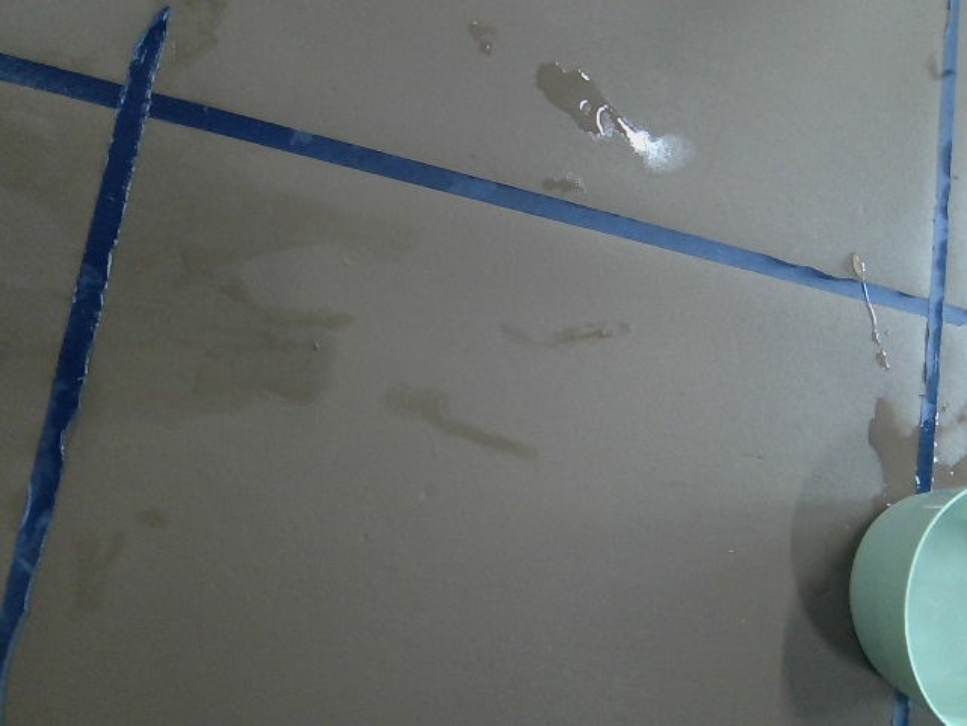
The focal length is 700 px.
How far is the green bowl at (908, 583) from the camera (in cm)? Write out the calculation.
Real size: about 8.7 cm
Opposite edges: (908, 498), (908, 693)
Apparent size = 693 - 498 = 195 px
Depth = focal length * real size / apparent size = 700 * 8.7 / 195 = 31.2 cm
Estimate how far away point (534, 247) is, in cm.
31.0
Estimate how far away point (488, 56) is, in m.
0.311
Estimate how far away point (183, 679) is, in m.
0.258
